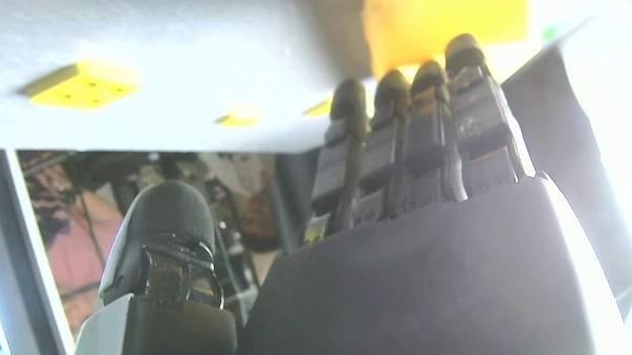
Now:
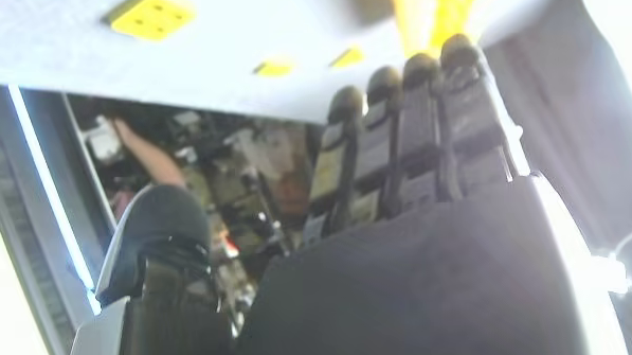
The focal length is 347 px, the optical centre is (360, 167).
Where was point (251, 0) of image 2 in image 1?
[211, 69]
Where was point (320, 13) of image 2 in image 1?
[294, 76]
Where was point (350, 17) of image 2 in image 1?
[329, 76]
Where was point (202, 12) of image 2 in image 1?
[150, 81]
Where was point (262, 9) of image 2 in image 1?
[224, 75]
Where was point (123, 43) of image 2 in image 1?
[50, 109]
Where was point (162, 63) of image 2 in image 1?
[102, 122]
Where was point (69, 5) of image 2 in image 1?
out of view
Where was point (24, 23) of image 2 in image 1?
out of view
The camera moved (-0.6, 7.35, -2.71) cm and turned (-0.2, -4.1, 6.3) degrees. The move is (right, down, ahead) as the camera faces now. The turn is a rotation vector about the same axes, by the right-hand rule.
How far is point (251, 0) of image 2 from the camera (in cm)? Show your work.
Match in image 1: (211, 69)
Lens distortion: small
Without the rotation = (211, 69) rotated by (0.2, 4.1, -6.3) degrees = (230, 86)
Shift in y = 86 - 0 = 86 px
Pixels from centre = 86 - 167 = -81 px
Depth = (focal length * move down - pixels from centre * move ahead) / shift = (347 * 7.35 - (-81) * (-2.71)) / 86 = (2550.45 - 219.51) / 86 = 2330.94 / 86 = 27.1 cm
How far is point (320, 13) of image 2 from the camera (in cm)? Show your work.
Match in image 1: (294, 76)
Lens distortion: small
Without the rotation = (294, 76) rotated by (0.2, 4.1, -6.3) degrees = (310, 82)
Shift in y = 82 - 13 = 69 px
Pixels from centre = 82 - 167 = -85 px
Depth = (focal length * move down - pixels from centre * move ahead) / shift = (347 * 7.35 - (-85) * (-2.71)) / 69 = (2550.45 - 230.35) / 69 = 2320.1 / 69 = 33.6 cm
